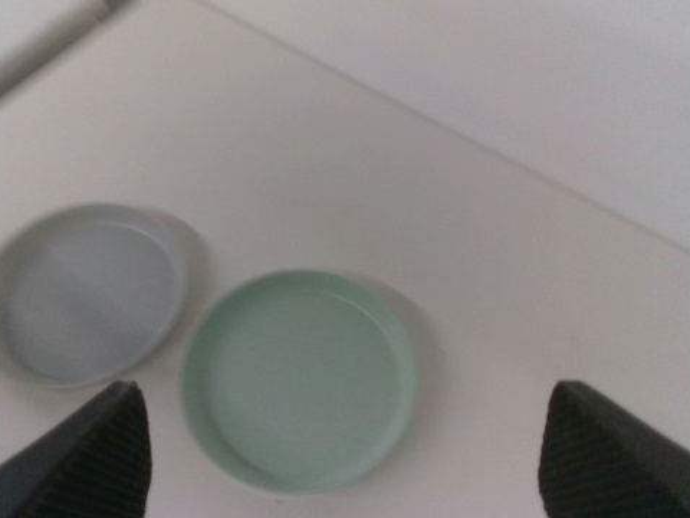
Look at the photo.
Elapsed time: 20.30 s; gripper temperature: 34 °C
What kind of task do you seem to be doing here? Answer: Probably handling or arranging dishes
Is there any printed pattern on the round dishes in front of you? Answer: No, the dishes look plain, with no printed pattern visible.
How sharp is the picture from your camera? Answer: Rather soft and blurry
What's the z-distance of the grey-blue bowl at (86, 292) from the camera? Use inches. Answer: 22.3 in.
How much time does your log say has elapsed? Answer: The log says 20.30 s have elapsed.
